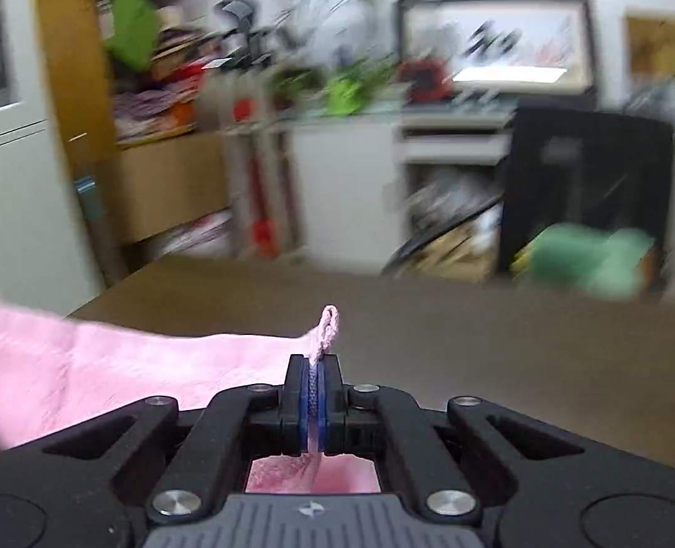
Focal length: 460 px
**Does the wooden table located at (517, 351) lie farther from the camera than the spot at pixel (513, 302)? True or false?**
false

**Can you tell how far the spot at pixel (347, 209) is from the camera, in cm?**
160.0

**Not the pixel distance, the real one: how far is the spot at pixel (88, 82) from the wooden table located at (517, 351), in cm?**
180.5

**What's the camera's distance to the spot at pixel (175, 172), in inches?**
61.4

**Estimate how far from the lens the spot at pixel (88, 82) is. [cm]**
152.2

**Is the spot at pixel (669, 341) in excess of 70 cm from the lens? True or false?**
false

